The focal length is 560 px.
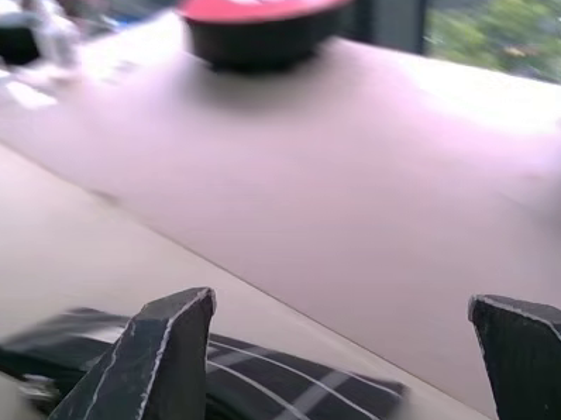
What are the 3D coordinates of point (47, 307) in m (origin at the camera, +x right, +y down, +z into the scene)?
(-0.146, 0.062, 0.351)

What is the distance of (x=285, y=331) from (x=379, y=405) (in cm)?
8.3

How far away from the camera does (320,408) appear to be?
0.230 metres

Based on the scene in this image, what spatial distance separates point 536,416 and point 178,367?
0.051 m

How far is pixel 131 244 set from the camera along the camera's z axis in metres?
0.396

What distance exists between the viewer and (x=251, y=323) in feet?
1.066

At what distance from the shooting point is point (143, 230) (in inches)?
16.04

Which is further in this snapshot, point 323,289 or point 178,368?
point 323,289

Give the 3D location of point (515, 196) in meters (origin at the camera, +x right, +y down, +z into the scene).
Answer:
(0.168, -0.009, 0.393)

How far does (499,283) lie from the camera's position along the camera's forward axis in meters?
0.329

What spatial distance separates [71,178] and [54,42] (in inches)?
12.00

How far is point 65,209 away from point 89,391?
406 mm

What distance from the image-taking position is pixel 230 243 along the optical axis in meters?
0.385

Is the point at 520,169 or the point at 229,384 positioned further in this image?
the point at 520,169

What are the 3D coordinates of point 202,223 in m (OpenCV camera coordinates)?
(-0.056, 0.010, 0.404)

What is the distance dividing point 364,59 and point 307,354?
407 millimetres

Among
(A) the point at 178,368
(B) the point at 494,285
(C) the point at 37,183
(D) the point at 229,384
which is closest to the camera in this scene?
(A) the point at 178,368

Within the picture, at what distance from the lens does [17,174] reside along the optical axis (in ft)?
1.644

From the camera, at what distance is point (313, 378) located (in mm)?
253

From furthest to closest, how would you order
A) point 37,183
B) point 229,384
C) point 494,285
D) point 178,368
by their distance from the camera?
point 37,183 → point 494,285 → point 229,384 → point 178,368

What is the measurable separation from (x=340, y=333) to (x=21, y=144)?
1.283 ft

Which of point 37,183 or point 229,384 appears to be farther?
point 37,183

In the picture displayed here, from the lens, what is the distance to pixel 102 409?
0.062 meters
